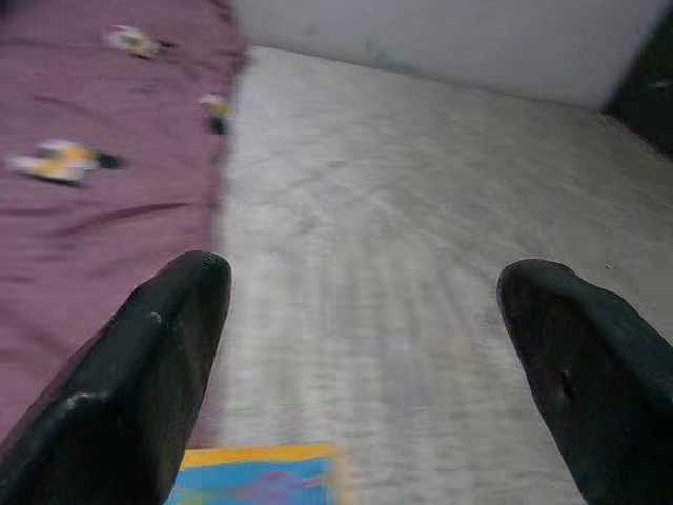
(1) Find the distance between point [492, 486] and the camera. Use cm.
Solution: about 40.3 centimetres
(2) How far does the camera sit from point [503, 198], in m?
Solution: about 0.843 metres
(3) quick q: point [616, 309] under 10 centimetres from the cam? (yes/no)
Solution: yes
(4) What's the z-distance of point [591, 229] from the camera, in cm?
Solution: about 82.9 centimetres
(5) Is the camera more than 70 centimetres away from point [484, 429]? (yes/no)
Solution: no
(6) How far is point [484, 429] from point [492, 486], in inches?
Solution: about 2.2 inches
